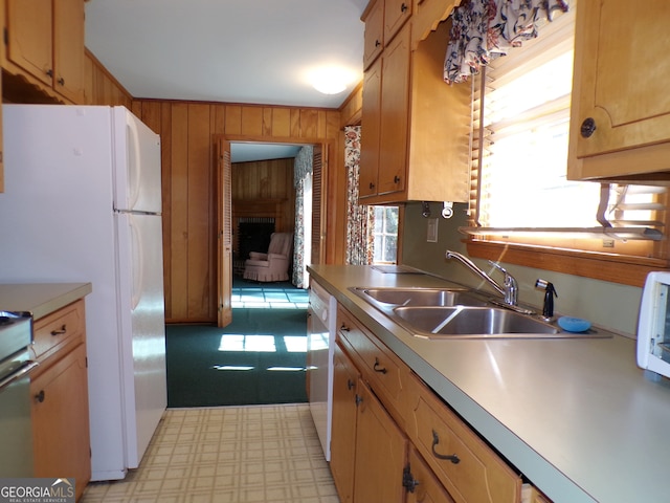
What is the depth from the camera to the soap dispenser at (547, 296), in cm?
133.1
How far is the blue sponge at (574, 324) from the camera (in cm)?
119.3
